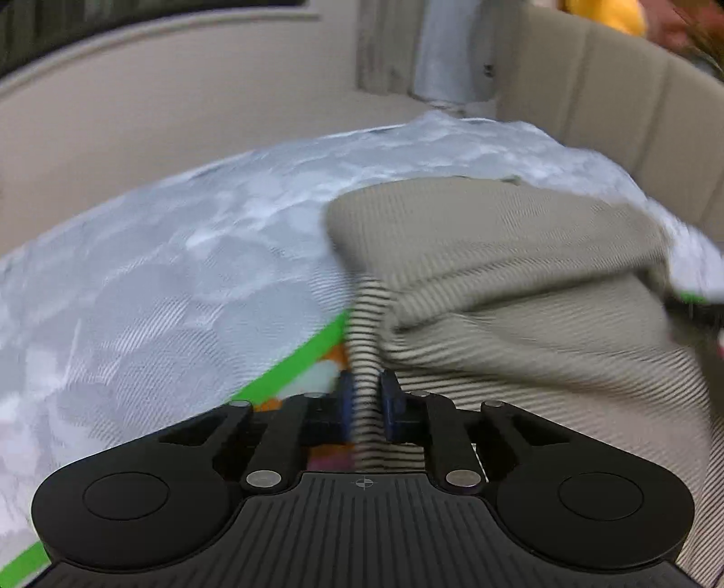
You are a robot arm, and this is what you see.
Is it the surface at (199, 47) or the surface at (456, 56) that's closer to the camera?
the surface at (199, 47)

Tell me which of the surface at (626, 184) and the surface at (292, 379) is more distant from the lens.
the surface at (626, 184)

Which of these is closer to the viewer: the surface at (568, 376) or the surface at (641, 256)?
the surface at (568, 376)

